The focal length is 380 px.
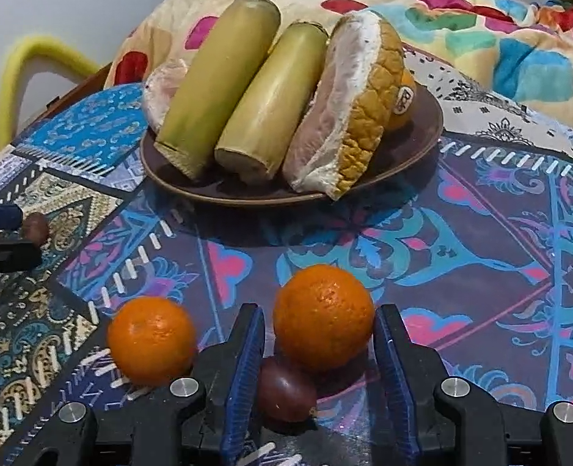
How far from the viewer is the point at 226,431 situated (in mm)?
69

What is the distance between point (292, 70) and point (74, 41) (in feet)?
4.609

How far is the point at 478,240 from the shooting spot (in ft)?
0.537

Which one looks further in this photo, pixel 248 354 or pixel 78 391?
pixel 78 391

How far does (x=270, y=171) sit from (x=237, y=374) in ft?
0.377

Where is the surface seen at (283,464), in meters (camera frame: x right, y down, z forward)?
(-0.002, 0.077, 0.109)

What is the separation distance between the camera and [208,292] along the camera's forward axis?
0.163 meters

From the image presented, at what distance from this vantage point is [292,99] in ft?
0.618

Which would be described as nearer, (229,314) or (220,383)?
(220,383)

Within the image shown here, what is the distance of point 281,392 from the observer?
0.113 meters

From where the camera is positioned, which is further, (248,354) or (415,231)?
(415,231)

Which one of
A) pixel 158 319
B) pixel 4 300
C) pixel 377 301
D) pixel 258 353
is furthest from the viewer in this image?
pixel 4 300

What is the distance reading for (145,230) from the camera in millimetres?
199

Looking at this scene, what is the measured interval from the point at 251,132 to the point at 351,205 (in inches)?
2.46

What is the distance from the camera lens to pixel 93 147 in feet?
0.925

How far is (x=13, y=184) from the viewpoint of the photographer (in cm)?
26.8

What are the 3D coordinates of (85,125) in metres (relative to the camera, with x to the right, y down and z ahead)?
(-0.199, -0.103, 0.324)

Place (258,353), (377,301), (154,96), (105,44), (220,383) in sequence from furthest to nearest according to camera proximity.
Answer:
(105,44) > (154,96) > (377,301) > (258,353) > (220,383)

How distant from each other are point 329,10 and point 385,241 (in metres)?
0.504

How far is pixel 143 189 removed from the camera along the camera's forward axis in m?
0.226

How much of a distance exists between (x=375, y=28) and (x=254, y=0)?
7.7 cm

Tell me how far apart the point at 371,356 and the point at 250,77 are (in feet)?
0.512

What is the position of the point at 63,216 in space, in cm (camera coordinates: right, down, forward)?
(-14.9, -1.0, 22.1)
